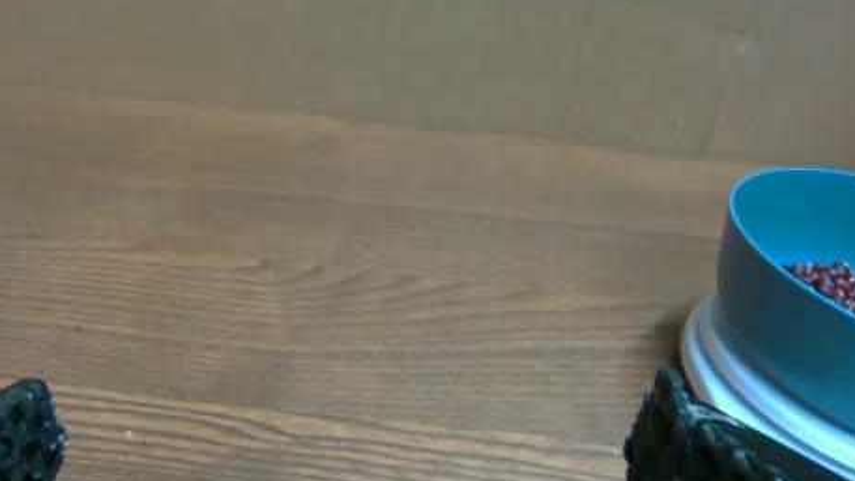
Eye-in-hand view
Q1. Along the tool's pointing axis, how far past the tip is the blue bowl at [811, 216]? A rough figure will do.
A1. 9 in

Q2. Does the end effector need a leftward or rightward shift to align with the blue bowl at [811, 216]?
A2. right

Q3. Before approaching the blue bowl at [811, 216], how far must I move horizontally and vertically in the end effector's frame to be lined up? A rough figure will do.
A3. 10 in to the right and 4 in down

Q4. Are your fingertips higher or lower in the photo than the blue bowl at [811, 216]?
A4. lower

